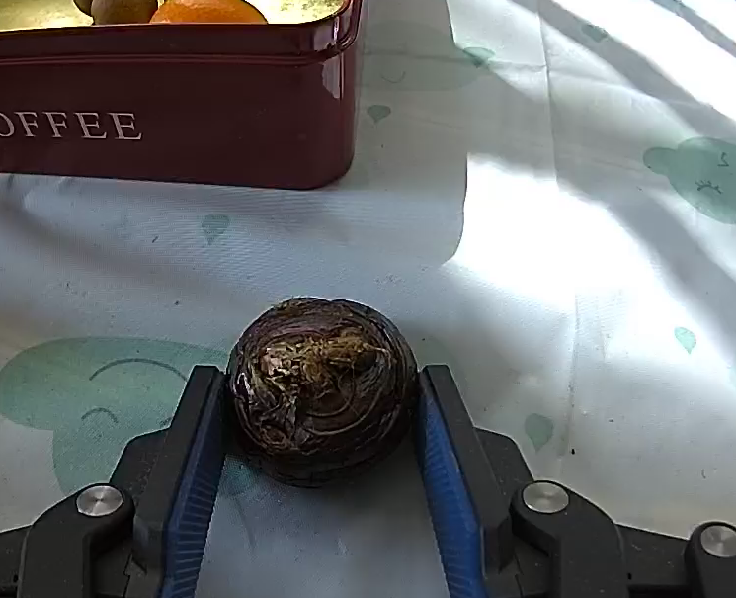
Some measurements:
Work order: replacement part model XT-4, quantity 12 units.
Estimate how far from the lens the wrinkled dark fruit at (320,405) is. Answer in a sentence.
The distance between the lens and the wrinkled dark fruit at (320,405) is 10.7 cm.
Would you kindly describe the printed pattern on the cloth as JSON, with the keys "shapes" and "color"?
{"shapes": ["clouds with faces", "drops"], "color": "green"}
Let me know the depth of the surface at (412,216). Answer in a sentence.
The z-distance from the camera to the surface at (412,216) is 16.1 cm.
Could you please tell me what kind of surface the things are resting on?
They are resting on a pale, printed cloth with patches of sunlight on it.
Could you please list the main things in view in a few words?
Gripper, dark round object, red tin, fruit, patterned cloth.
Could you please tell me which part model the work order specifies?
The work order specifies part model XT-4.
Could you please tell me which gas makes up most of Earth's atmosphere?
Nitrogen makes up most of Earth's atmosphere.
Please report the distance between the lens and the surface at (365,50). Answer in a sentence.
The surface at (365,50) has a depth from the camera of 20.3 cm.
